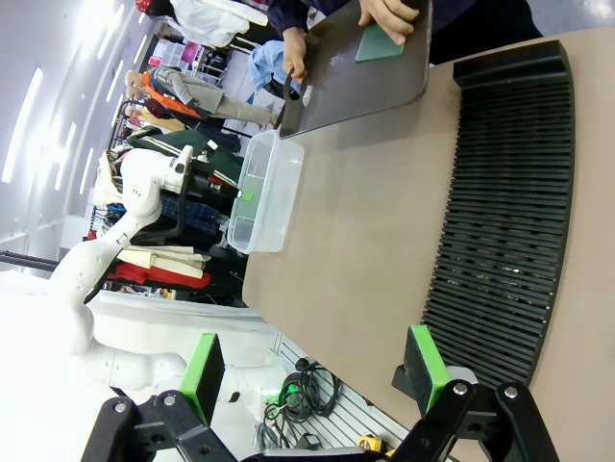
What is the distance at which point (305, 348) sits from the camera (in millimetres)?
740

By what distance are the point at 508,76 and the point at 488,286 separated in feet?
0.934

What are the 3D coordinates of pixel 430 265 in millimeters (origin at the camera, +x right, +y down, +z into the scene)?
(182, 40, 496)

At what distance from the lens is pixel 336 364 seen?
0.638 metres

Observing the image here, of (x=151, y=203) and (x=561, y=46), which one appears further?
(x=151, y=203)

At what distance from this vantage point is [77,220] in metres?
5.350

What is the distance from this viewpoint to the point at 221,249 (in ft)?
7.241

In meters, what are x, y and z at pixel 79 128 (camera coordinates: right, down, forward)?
(-3.661, -1.755, 4.519)

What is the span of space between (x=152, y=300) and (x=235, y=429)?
45.35 inches

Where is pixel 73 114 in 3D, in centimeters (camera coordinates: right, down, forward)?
(-338.1, -178.9, 397.7)

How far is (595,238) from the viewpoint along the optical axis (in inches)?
11.07

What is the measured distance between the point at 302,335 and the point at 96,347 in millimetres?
568

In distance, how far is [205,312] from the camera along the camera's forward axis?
7.200ft

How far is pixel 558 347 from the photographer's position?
294mm

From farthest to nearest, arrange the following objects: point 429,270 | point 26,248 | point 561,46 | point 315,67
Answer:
point 26,248 → point 315,67 → point 429,270 → point 561,46

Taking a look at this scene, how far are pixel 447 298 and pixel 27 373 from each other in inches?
81.76

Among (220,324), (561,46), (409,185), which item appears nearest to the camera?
(561,46)

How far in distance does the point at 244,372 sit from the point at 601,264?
38.66 inches

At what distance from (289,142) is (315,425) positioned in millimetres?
769

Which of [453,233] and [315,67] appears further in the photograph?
[315,67]

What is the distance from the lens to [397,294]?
1.782 ft

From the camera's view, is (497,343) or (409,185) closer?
(497,343)

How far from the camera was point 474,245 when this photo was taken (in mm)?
413
